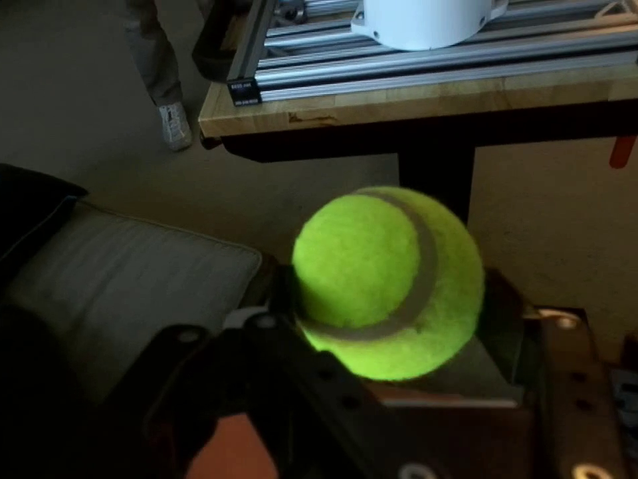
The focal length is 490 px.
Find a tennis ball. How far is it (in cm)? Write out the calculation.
Pixel: (385, 253)
Edge pixels: (378, 186), (400, 379)
Size in pixels = √((400 - 378)² + (379 - 186)²) = 194 px
Physical size ≈ 6.1 cm
Distance = focal length · physical size / size in pixels = 490 · 6.1 / 194 = 15.4 cm
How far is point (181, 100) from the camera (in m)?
1.86
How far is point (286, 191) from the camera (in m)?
1.56
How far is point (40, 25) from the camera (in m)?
2.88
